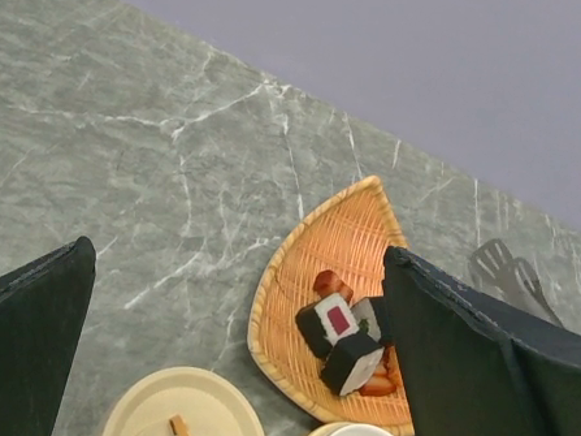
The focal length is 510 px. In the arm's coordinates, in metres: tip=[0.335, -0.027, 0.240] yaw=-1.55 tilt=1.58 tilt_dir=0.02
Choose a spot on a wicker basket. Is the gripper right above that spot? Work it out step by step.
Wicker basket: pixel (343, 237)
Where the gripper would land: (53, 433)
Gap right in the image ≈ 0.209 m
Gap up in the image ≈ 0.196 m
Image right, in the arm's axes = (cos(yaw), sin(yaw)) = (cos(-1.55), sin(-1.55)) = (0.021, -1.000)
Image up, in the arm's axes = (-sin(yaw), cos(yaw)) = (1.000, 0.021)
Move = gap right * image right + gap up * image up = 0.209 * (0.021, -1.000) + 0.196 * (1.000, 0.021) = (0.200, -0.205) m
New position = tip + move = (0.335, -0.027) + (0.200, -0.205) = (0.535, -0.232) m
Length of the move = sqrt(0.200^2 + (-0.205)^2) = 0.286 m
Lined up (within 0.02 m)? 0.286 >= 0.02, so no
